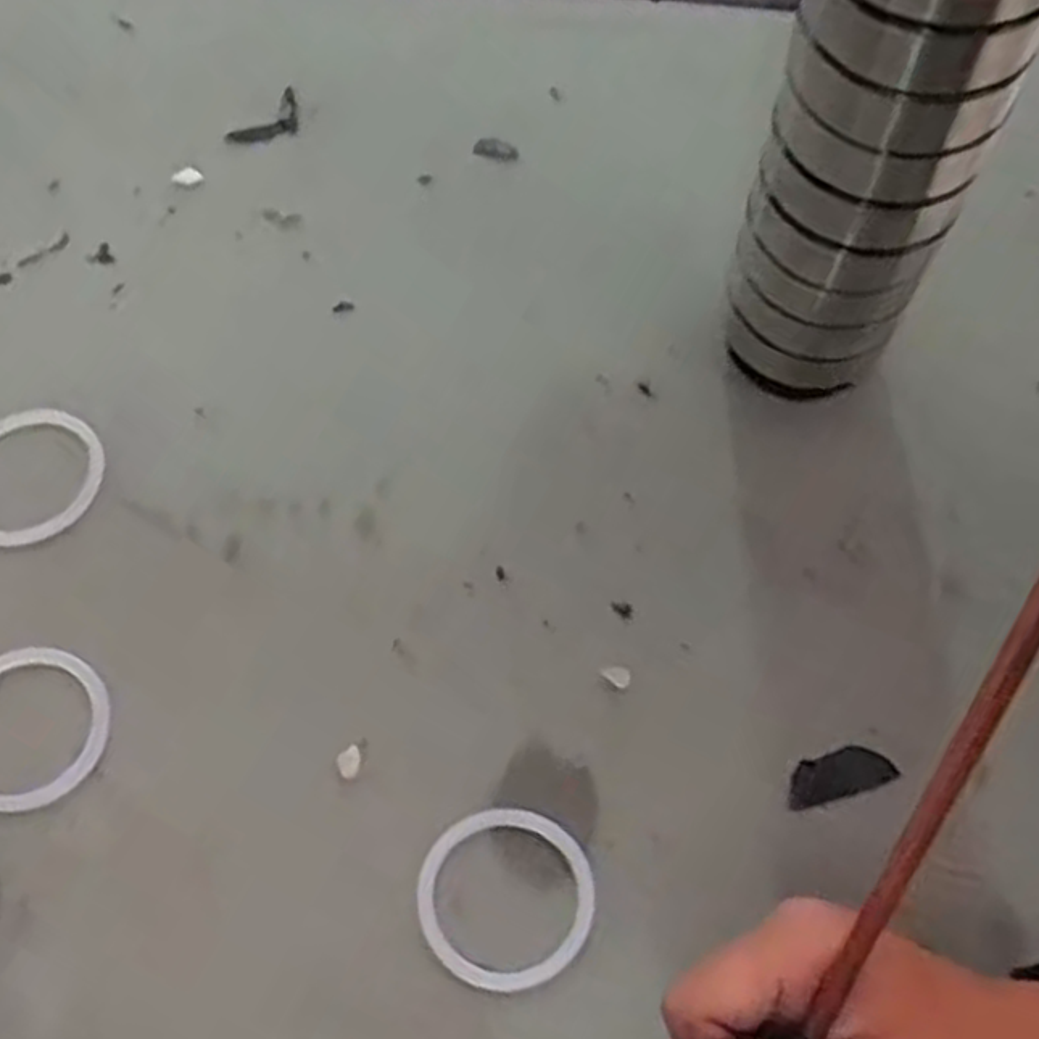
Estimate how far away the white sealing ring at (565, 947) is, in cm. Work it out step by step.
Opposite edges: (502, 806), (502, 997)
Actual size ≈ 6.0 cm
Size in the image = 997 - 806 = 191 px
Focal length ≈ 1130 px
Distance from the camera = focal length * actual size / size in the image = 1130 * 6.0 / 191 = 35.5 cm
